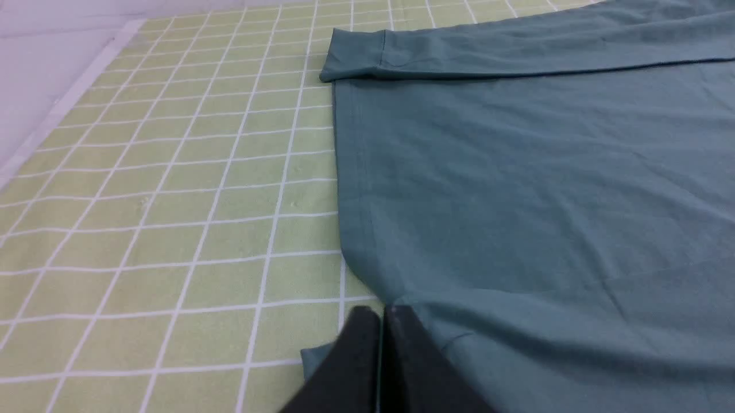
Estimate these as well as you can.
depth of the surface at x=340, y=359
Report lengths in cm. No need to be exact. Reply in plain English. The distance from the camera to the surface at x=340, y=359 is 9 centimeters.
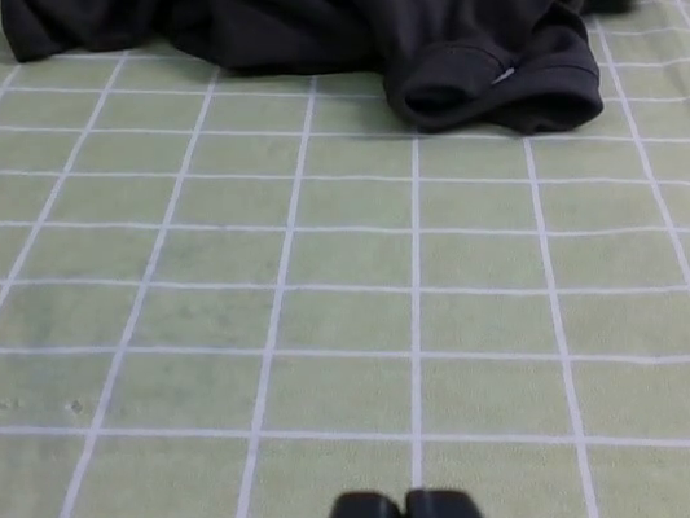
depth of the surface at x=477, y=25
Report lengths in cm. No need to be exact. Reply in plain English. The distance from the camera to the surface at x=477, y=25 is 52 centimeters.
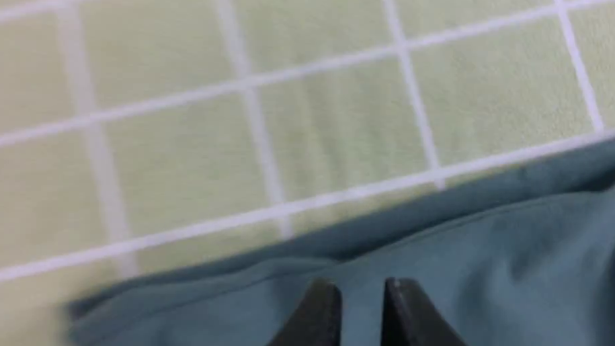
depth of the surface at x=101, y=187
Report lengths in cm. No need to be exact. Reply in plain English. The distance from the camera to the surface at x=101, y=187 is 18 centimeters.
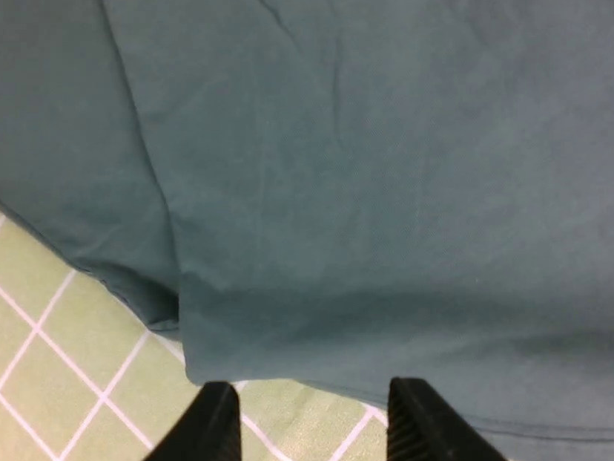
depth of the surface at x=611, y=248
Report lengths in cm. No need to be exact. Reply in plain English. The distance from the camera to the surface at x=611, y=248 is 23 centimeters.
